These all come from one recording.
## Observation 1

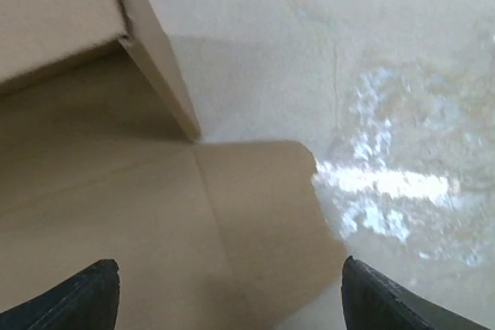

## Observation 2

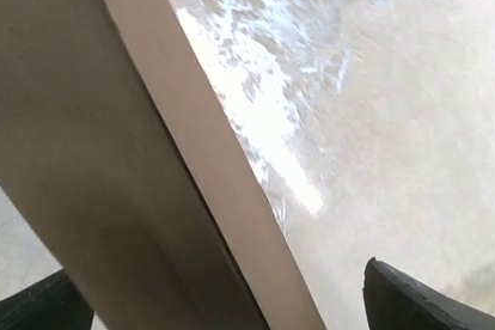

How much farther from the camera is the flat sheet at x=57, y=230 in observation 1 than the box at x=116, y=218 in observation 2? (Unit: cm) 9.1
